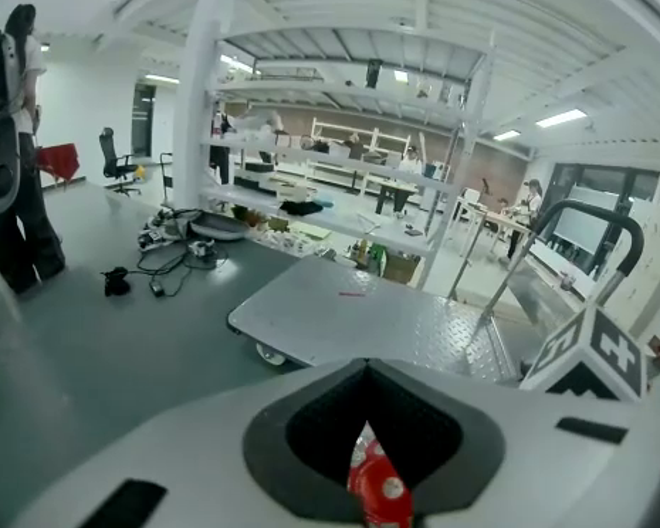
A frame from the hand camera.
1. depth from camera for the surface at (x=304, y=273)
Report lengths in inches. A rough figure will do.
About 42 in.
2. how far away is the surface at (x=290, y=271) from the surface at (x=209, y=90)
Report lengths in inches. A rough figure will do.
About 63 in.
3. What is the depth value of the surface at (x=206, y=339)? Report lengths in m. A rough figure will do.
About 0.85 m.
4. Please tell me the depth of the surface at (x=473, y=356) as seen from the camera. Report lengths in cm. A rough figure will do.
About 69 cm.
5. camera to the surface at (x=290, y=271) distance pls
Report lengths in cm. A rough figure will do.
About 106 cm.
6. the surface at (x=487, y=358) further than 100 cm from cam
No.
